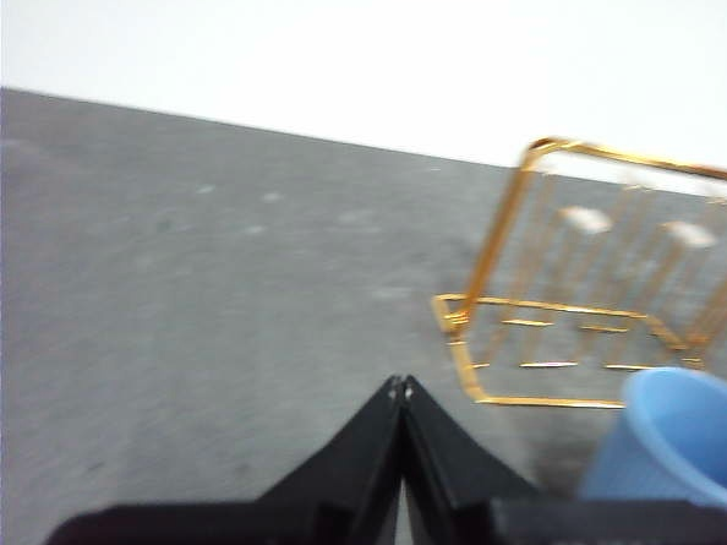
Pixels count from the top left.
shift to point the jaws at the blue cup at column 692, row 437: 0.16 metres to the right, 0.11 metres down
